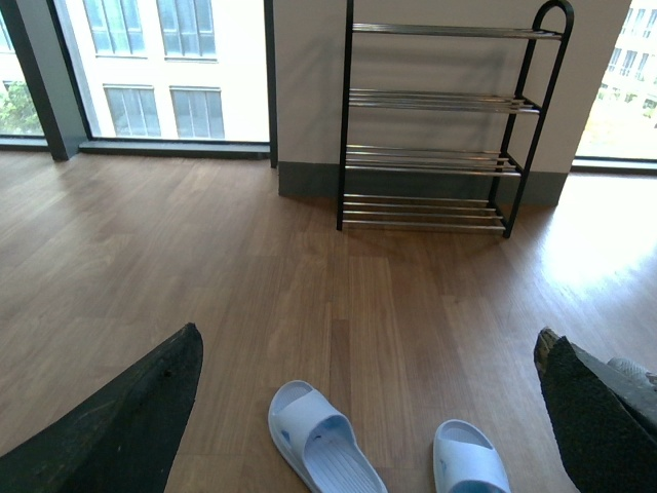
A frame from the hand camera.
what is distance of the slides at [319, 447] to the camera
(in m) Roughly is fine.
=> That's 0.58 metres.
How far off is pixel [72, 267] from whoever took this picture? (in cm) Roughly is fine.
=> It's 100 centimetres away.
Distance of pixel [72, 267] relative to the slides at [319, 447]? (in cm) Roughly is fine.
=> Roughly 79 centimetres in a straight line.
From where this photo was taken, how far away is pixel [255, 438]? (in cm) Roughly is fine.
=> Its depth is about 64 centimetres.
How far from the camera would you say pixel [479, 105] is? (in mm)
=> Approximately 1095 millimetres.
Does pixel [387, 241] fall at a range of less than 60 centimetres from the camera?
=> No
